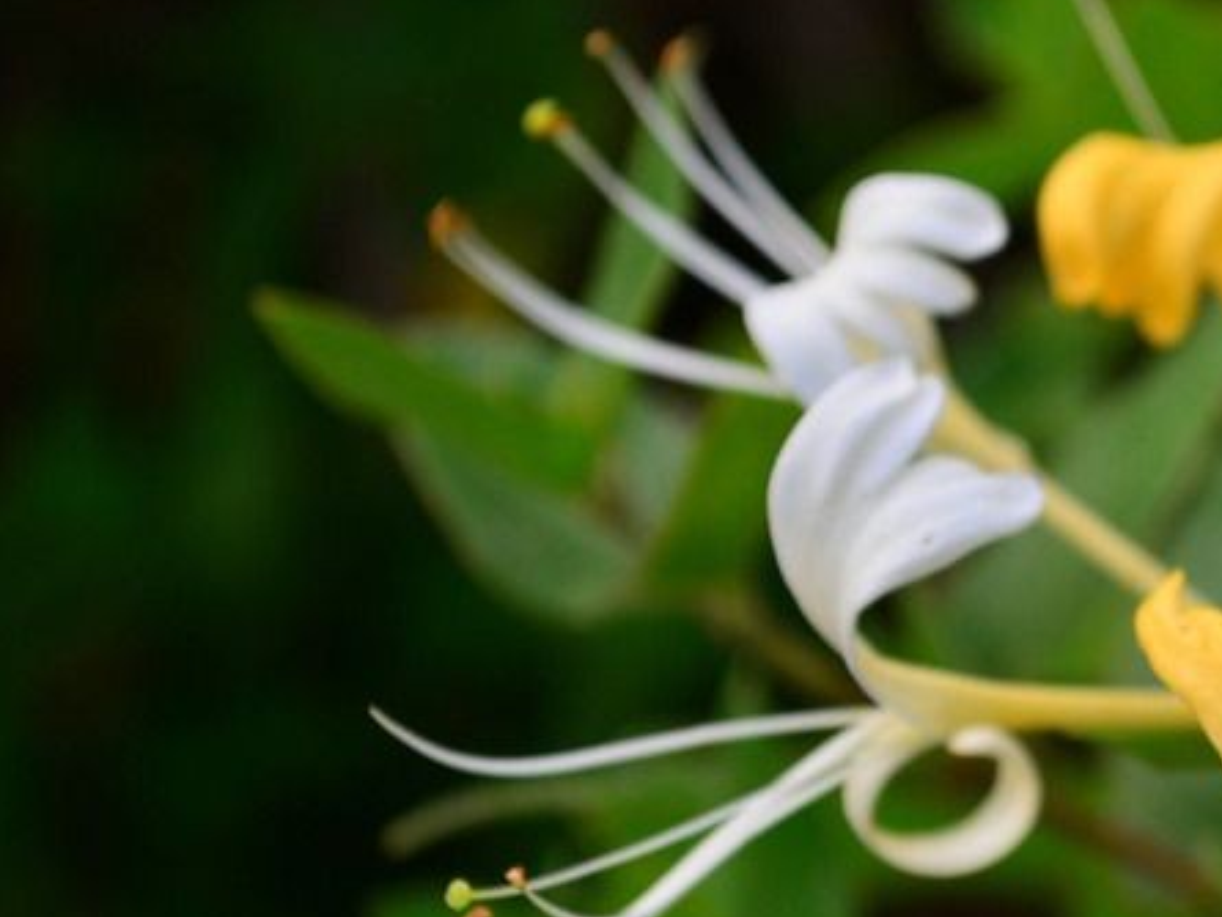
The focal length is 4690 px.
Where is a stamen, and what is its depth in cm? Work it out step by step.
Pixel: (632, 745)
Edges: (380, 728), (874, 712)
Apparent size = sqrt((874 - 380)^2 + (728 - 712)^2) = 494 px
Real size ≈ 2.4 cm
Depth = focal length * real size / apparent size = 4690 * 2.4 / 494 = 22.8 cm
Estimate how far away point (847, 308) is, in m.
0.229
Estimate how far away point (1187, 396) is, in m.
0.285
